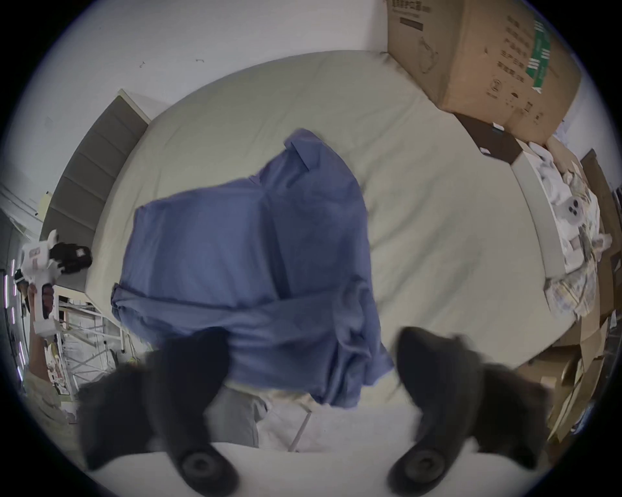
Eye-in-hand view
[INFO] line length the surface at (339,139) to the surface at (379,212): 16.9cm
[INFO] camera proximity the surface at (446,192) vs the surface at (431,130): The surface at (446,192)
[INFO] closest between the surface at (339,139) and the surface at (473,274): The surface at (473,274)
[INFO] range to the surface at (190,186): 34.8cm
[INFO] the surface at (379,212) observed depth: 25.8cm
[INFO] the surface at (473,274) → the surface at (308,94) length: 54.7cm
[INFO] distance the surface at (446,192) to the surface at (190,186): 51.6cm
